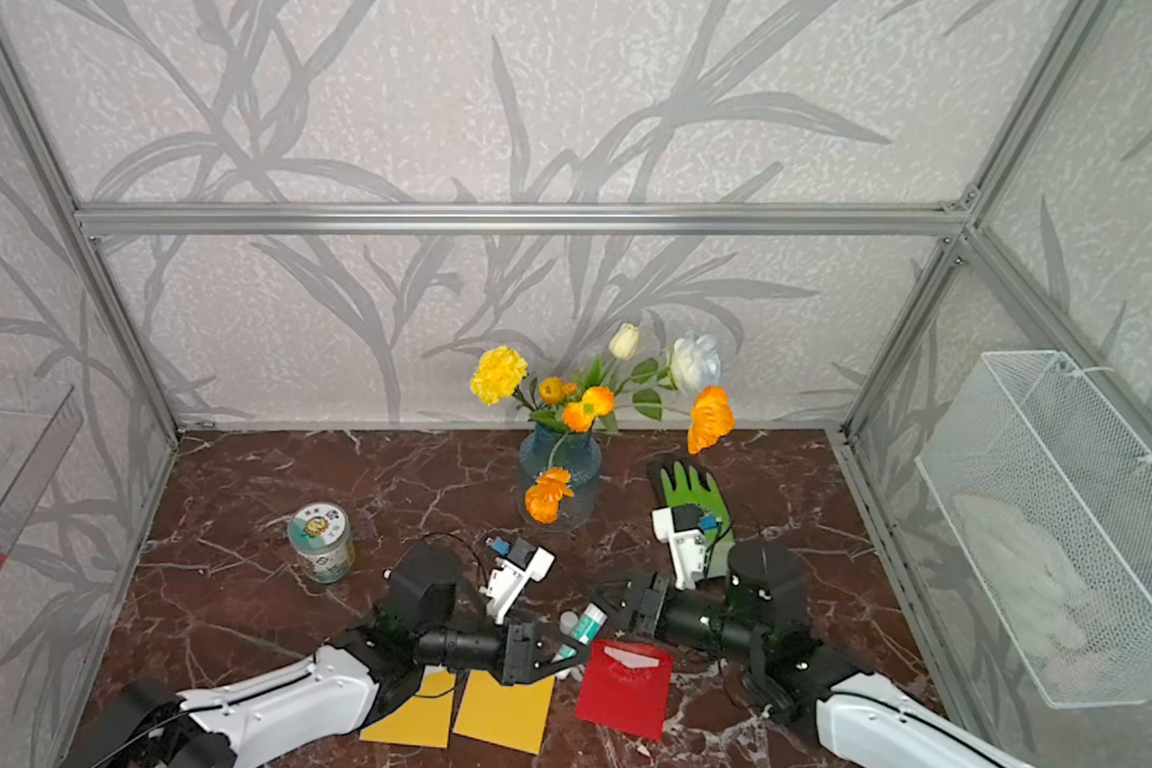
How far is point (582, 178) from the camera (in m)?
0.948
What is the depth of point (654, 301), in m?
1.093
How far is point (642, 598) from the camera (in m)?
0.708
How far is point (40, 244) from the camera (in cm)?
92.2
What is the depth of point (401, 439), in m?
1.224
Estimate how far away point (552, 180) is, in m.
0.949
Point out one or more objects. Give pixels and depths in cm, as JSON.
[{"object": "white cloth in basket", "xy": [1024, 571], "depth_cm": 78.3}, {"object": "artificial flower bouquet", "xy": [691, 381], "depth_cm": 83.2}, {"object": "blue textured glass vase", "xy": [577, 453], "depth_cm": 101.4}]
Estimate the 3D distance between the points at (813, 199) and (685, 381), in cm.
36.2
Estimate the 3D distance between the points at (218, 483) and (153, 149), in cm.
48.9
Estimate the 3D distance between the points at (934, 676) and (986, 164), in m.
0.665
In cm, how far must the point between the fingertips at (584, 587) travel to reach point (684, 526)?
12.7
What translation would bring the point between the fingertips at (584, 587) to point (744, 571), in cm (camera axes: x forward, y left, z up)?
-15.4, -12.0, 3.6
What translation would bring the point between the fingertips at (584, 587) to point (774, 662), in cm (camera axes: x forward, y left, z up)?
-13.8, -15.4, -4.9
